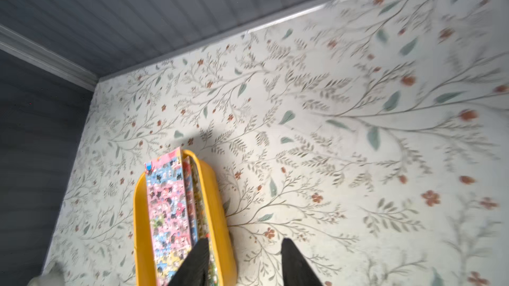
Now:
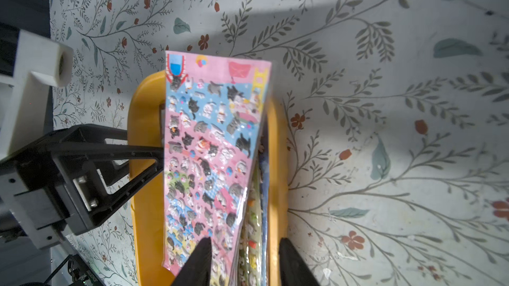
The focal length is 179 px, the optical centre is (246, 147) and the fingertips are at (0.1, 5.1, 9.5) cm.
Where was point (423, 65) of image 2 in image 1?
[278, 146]
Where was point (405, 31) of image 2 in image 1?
[271, 135]
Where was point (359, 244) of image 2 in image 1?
[272, 234]
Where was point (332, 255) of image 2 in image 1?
[262, 246]
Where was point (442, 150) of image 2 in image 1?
[292, 178]
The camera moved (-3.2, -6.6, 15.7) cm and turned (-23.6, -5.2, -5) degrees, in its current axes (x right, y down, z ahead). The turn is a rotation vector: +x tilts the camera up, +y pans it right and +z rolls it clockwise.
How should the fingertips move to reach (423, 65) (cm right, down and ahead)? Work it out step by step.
Match in image 1: (278, 146)
Lens distortion: small
Without the rotation = (278, 146) rotated by (23.6, 5.2, 5) degrees = (303, 71)
Disparity in x = 303 - 423 = -120 px
Pixels from centre = 303 - 246 = 57 px
Depth = (focal length * move right - pixels from centre * move ahead) / disparity = (179 * (-3.2) - 57 * 15.7) / (-120) = (-572.8 - 894.9) / (-120) = -1467.7 / (-120) = 12.2 cm
Right of the camera ≈ 12.1 cm
Down from the camera ≈ -5.2 cm
From the fingertips = (right, down, depth) - fingertips = (12.1, -5.2, 12.2) - (0.1, 5.1, 9.5) = (12.0, -10.3, 2.7) cm
Is that point where the fingertips would close? no
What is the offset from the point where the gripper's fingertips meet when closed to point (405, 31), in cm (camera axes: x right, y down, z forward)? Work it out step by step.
Match in image 1: (271, 135)
Lens distortion: small
Without the rotation = (271, 135) rotated by (23.6, 5.2, 5) degrees = (297, 57)
Disparity in x = 297 - 405 = -108 px
Pixels from centre = 297 - 246 = 51 px
Depth = (focal length * move right - pixels from centre * move ahead) / disparity = (179 * (-3.2) - 51 * 15.7) / (-108) = (-572.8 - 800.7) / (-108) = -1373.5 / (-108) = 12.7 cm
Right of the camera ≈ 11.3 cm
Down from the camera ≈ -7.7 cm
From the fingertips = (right, down, depth) - fingertips = (11.3, -7.7, 12.7) - (0.1, 5.1, 9.5) = (11.2, -12.8, 3.2) cm
Is that point where the fingertips would close? no
